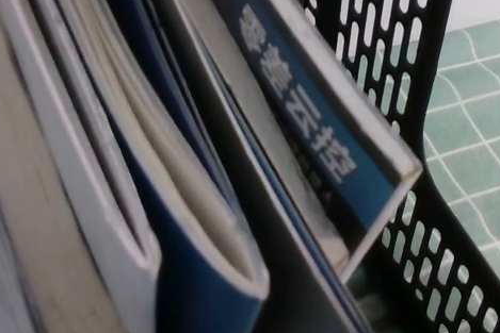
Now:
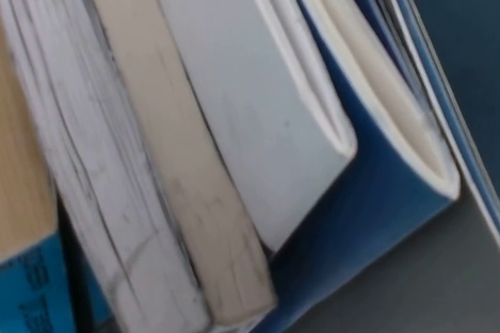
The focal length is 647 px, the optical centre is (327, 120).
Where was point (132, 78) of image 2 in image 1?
[9, 200]
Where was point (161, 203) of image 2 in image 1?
[33, 322]
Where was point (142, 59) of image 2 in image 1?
[19, 180]
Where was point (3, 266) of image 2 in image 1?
out of view
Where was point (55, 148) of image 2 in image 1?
out of view
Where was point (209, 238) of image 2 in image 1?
out of view
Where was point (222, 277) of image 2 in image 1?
out of view
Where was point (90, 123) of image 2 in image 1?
out of view
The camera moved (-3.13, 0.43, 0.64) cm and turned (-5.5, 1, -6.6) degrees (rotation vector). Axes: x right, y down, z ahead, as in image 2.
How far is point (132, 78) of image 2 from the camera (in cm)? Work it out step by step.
In image 1: (9, 200)
Lens distortion: small
Without the rotation = (9, 200) rotated by (5.5, -1, 6.6) degrees = (-7, 100)
Shift in x = -7 − 132 = -139 px
Pixels from centre = -7 − 327 = -334 px
Depth = (focal length × move right − pixels from centre × move ahead) / shift = (647 × (-3.13) − (-334) × 0.64) / (-139) = (-2025.11 − (-213.76)) / (-139) = -1811.35 / (-139) = 13.0 cm
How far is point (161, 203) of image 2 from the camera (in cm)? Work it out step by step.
In image 1: (33, 322)
Lens distortion: small
Without the rotation = (33, 322) rotated by (5.5, -1, 6.6) degrees = (9, 222)
Shift in x = 9 − 161 = -152 px
Pixels from centre = 9 − 327 = -318 px
Depth = (focal length × move right − pixels from centre × move ahead) / shift = (647 × (-3.13) − (-318) × 0.64) / (-152) = (-2025.11 − (-203.52)) / (-152) = -1821.59 / (-152) = 12.0 cm
